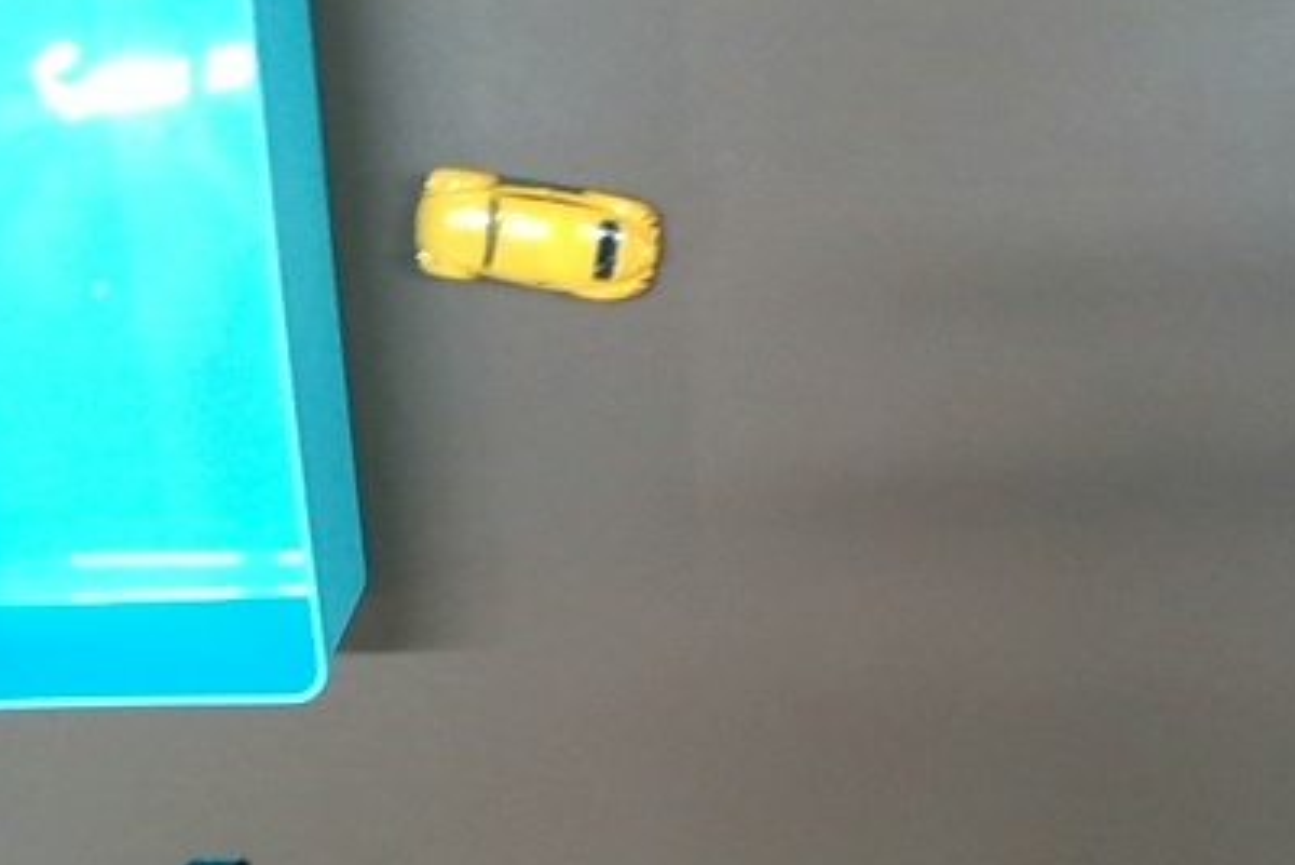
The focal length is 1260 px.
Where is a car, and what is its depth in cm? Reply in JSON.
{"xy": [539, 238], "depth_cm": 53.7}
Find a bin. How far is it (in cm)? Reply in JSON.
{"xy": [325, 267], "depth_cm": 55.0}
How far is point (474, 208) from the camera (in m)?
0.540
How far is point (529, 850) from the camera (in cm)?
64.1
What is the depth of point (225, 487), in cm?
59.4
